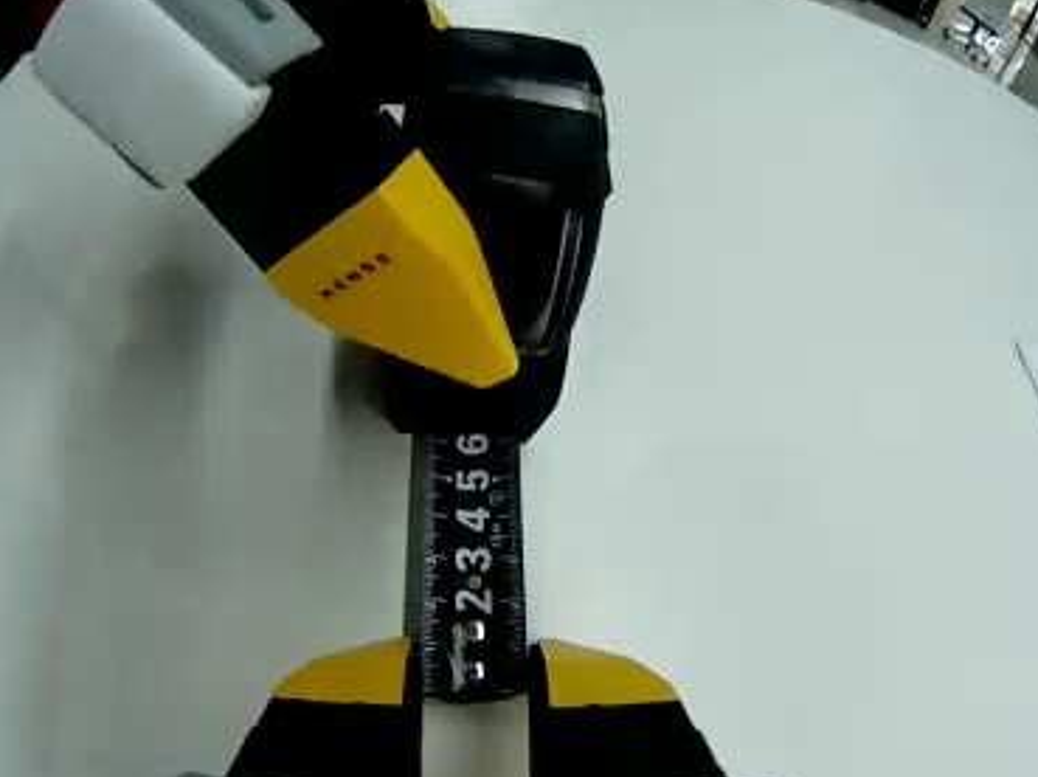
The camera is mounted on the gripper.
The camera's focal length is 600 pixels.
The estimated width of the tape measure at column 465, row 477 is 2.2 cm.
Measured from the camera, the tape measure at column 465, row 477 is 14.0 cm away.
